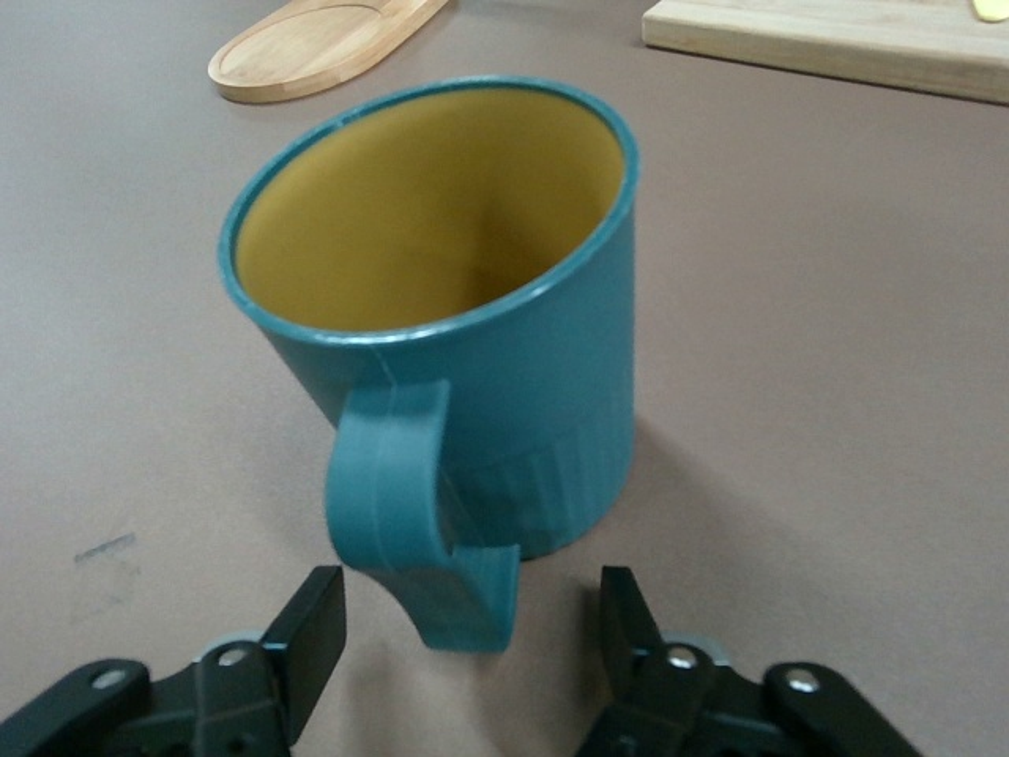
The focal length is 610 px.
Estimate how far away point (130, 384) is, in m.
0.247
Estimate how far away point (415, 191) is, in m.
0.156
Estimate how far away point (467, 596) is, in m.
0.113
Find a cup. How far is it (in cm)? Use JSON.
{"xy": [473, 314], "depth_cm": 9.3}
